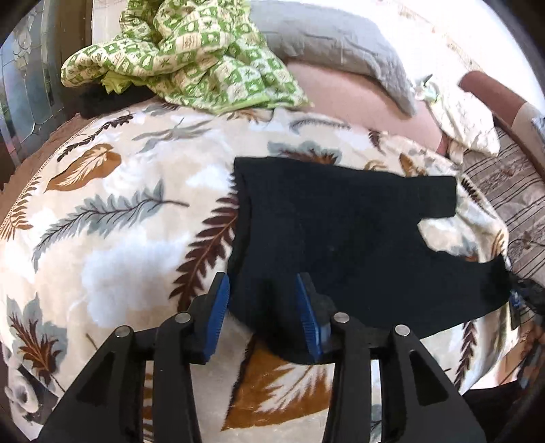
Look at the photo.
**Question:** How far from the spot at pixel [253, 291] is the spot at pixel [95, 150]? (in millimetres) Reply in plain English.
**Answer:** It comes to 354 mm.

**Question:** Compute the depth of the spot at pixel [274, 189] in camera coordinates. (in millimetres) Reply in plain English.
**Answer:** I'd say 261 mm.

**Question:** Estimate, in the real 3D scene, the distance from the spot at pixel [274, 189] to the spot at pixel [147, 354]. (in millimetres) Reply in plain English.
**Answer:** ~228 mm

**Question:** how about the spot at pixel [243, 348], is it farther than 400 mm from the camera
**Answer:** No.

